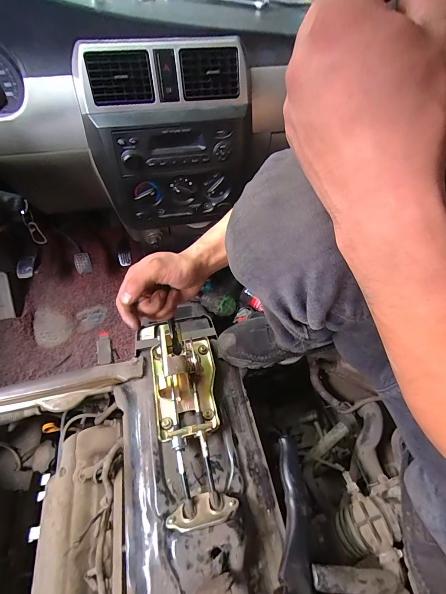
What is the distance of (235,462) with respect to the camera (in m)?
0.496

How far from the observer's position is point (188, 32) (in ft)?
1.378

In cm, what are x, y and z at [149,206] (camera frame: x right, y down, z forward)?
(-13.1, -16.0, 52.4)

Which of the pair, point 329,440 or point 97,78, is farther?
point 329,440

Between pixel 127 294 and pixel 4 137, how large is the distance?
0.331m

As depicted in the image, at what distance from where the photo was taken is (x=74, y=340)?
2.792 ft

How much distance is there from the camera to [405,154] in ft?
0.459

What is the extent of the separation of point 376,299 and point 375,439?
2.114 feet

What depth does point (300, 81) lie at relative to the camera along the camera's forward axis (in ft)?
0.514

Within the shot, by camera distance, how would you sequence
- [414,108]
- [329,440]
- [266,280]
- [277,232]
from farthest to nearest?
[329,440] → [266,280] → [277,232] → [414,108]

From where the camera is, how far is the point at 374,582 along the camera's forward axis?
1.423ft

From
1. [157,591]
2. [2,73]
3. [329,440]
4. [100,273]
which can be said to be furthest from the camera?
[100,273]

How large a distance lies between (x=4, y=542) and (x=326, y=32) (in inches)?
34.08

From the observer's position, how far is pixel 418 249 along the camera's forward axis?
0.146 meters

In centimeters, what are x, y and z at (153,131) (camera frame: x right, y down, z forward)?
(-10.5, -25.1, 44.8)

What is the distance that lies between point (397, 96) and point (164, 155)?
400 mm

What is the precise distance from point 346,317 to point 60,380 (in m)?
0.550

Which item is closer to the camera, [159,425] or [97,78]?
[97,78]

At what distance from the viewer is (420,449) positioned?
1.179ft

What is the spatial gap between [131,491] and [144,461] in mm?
44

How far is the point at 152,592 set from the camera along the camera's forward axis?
1.324ft

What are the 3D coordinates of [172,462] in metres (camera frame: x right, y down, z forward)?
(-0.085, 0.278, 0.495)
